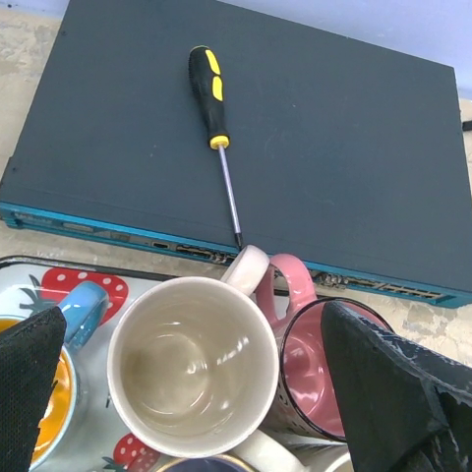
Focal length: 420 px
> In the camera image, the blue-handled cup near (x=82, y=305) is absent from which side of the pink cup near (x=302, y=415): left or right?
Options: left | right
right
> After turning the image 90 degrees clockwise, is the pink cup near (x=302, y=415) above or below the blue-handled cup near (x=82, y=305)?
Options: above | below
below
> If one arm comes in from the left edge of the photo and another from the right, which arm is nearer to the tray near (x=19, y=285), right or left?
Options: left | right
left
